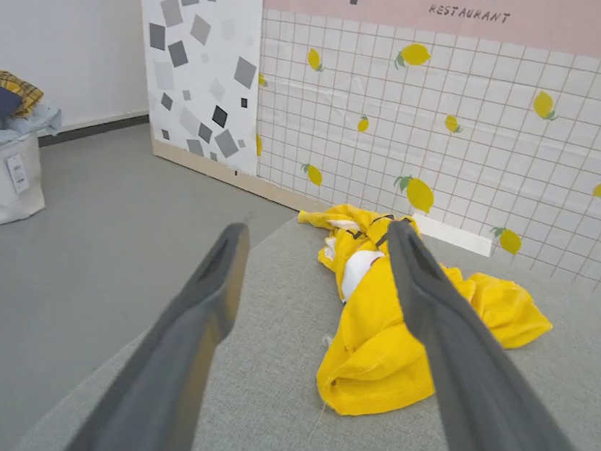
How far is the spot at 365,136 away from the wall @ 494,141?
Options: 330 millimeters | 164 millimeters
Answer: 330 millimeters
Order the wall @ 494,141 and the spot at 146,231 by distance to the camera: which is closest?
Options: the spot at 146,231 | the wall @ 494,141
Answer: the wall @ 494,141
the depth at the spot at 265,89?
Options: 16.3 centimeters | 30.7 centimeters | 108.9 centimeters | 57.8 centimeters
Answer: 108.9 centimeters
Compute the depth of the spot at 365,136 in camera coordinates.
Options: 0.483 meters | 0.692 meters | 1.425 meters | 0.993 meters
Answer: 0.993 meters
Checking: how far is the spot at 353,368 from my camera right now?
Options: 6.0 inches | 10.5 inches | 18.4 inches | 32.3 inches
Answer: 10.5 inches
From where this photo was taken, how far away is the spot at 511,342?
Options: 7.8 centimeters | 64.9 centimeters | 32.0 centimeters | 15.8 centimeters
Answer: 32.0 centimeters
